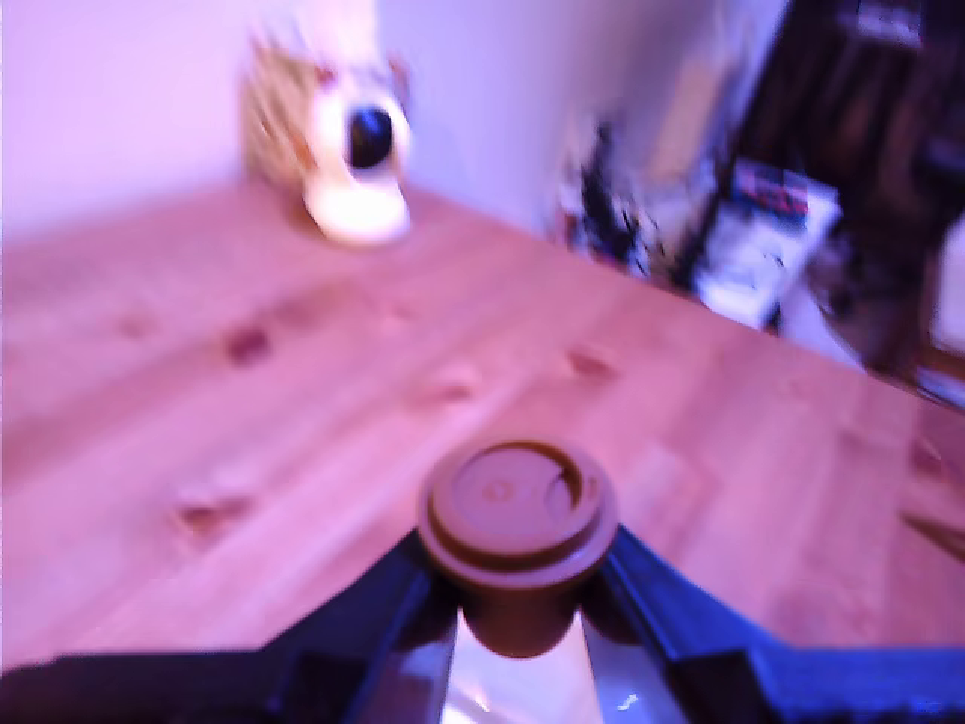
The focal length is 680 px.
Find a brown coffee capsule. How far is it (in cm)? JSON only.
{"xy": [517, 513], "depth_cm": 9.2}
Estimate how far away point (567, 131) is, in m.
1.233
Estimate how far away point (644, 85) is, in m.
1.407
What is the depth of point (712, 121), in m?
1.542
